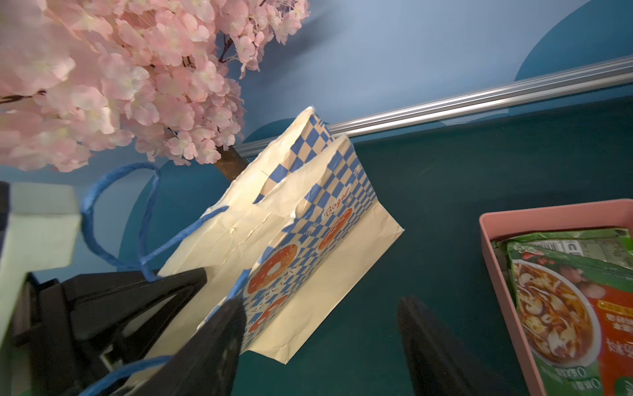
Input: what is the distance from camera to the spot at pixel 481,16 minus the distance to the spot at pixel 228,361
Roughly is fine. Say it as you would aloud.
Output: Twenty-nine centimetres
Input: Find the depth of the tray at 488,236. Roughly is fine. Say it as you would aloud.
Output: Thirty-three centimetres
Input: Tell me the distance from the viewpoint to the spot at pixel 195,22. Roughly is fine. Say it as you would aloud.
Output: Twenty-seven centimetres
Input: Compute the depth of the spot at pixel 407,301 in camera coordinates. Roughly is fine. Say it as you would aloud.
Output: Nine centimetres
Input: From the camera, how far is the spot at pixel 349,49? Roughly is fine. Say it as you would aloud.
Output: Forty-seven centimetres
